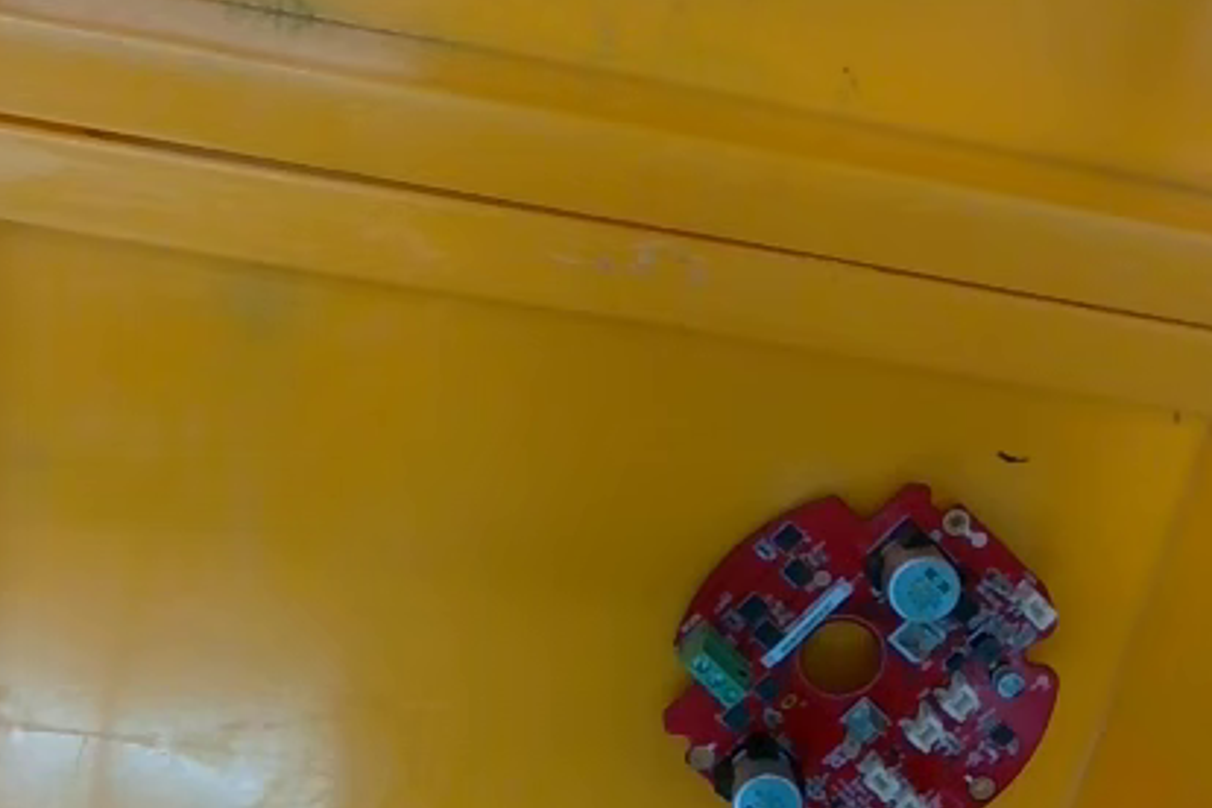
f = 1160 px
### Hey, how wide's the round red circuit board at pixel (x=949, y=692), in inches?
That'd be about 3.4 inches.

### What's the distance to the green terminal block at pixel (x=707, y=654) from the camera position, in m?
The depth is 0.263 metres.

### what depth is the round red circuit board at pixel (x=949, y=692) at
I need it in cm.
The camera is 27.4 centimetres from the round red circuit board at pixel (x=949, y=692).

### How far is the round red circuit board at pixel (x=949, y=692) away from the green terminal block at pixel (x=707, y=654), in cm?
Straight line: 6.2 centimetres.

